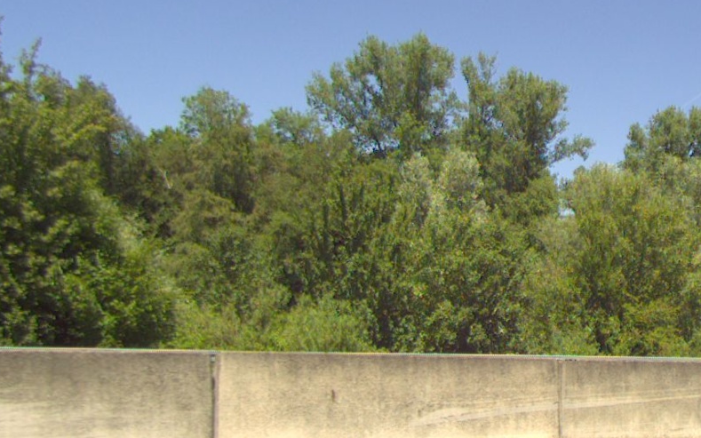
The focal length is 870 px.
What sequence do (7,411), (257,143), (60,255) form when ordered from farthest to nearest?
(257,143) > (60,255) > (7,411)

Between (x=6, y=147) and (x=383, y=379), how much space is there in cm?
2127

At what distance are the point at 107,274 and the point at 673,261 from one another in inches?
1037

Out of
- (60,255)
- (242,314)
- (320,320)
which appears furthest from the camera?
(242,314)

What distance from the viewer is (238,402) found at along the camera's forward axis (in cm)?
783

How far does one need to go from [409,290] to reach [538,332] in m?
5.99

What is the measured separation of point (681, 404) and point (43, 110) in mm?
22103

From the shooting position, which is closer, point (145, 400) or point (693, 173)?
point (145, 400)

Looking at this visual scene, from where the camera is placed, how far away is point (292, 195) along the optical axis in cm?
6441

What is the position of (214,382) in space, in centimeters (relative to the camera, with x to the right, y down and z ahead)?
(-114, 136, 776)

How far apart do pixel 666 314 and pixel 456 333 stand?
14.8 meters

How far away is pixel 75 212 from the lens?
2870 cm

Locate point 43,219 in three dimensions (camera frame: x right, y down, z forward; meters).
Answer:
(-8.58, 0.14, 27.54)

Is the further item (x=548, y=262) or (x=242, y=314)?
(x=548, y=262)

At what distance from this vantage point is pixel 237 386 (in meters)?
7.82

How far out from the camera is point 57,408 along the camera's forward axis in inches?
290

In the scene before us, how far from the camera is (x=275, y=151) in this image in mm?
81288

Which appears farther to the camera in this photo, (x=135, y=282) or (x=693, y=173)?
(x=693, y=173)

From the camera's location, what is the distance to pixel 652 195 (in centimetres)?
4068

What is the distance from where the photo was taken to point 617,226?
41.6 m

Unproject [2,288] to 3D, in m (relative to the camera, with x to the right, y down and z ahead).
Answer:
(-9.45, 1.97, 26.67)

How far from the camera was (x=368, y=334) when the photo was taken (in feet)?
110

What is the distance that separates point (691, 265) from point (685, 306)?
3.67 m
